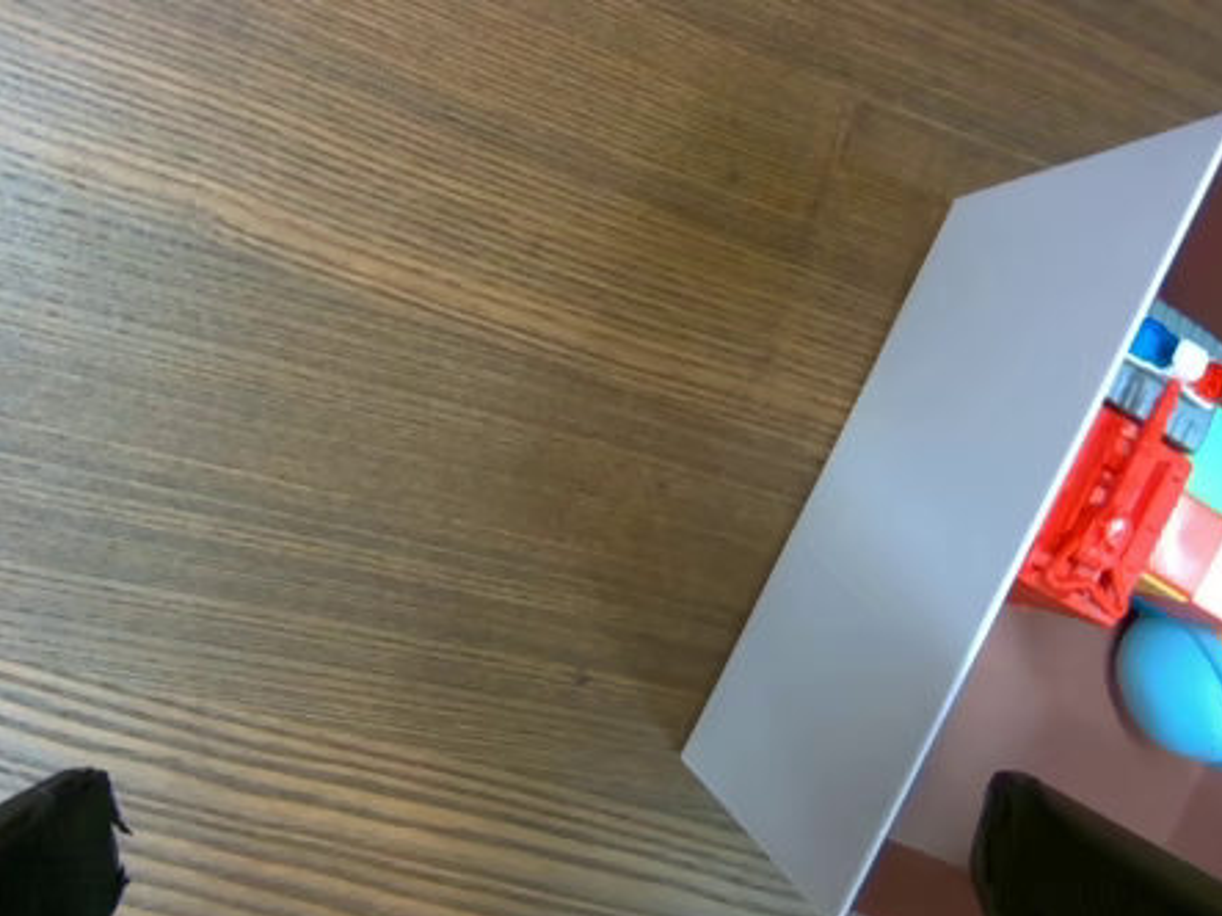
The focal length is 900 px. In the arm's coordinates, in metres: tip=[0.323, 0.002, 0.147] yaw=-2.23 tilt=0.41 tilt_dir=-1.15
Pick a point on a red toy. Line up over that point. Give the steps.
Red toy: pixel (1121, 492)
Where the gripper would land: (435, 564)
Offset right in the image ≈ 0.156 m
Offset up in the image ≈ 0.026 m
Image right, in the arm's axes = (cos(yaw), sin(yaw)) = (cos(-2.23), sin(-2.23)) = (-0.612, -0.790)
Image up, in the arm's axes = (-sin(yaw), cos(yaw)) = (0.790, -0.612)
Move = offset right × image right + offset up × image up = 0.156 × (-0.612, -0.790) + 0.026 × (0.790, -0.612) = (-0.075, -0.139) m
Target = tip + move = (0.323, 0.002) + (-0.075, -0.139) = (0.248, -0.137) m
Distance to move = √((-0.075)² + (-0.139)²) = 0.158 m
Lined up before the move (within 0.02 m)? 0.158 ≥ 0.02, so no
